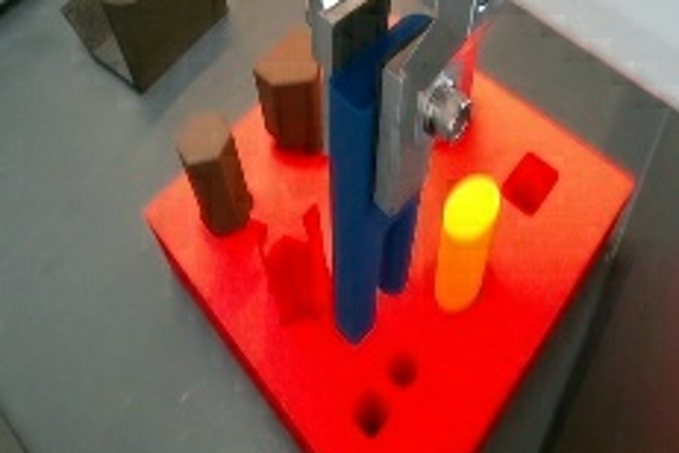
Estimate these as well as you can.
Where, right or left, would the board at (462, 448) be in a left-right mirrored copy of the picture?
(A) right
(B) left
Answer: (B) left
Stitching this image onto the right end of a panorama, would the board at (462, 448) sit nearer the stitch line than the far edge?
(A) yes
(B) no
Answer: (B) no
